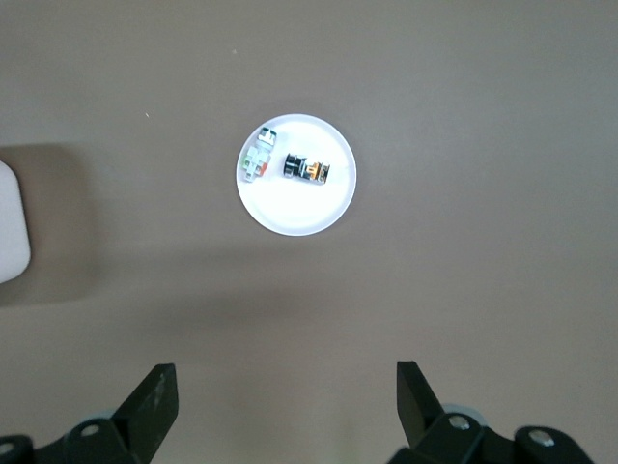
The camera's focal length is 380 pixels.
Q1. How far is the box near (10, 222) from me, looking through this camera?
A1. It's about 555 mm away.

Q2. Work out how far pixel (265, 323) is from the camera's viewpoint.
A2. The camera is 619 mm from pixel (265, 323).

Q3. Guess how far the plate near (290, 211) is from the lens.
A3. The camera is 593 mm from the plate near (290, 211).

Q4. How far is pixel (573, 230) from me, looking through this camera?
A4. Approximately 592 mm.

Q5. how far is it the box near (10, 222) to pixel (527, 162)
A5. Around 797 mm, point to point.

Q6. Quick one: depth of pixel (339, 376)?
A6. Somewhere near 628 mm.

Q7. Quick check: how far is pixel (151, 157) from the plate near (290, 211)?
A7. Around 237 mm, point to point.

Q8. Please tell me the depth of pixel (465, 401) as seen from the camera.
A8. The depth is 629 mm.

